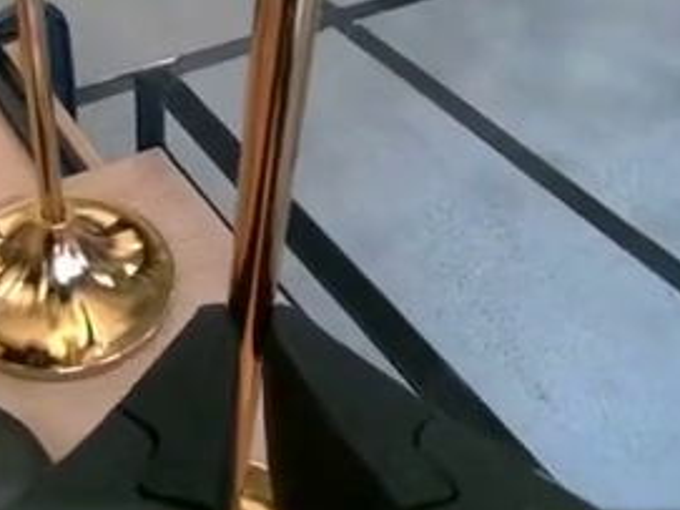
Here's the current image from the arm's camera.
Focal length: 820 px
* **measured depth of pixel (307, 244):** 0.21 m
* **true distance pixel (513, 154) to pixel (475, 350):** 0.58 m
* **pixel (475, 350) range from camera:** 1.51 m
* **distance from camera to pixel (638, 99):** 2.14 m
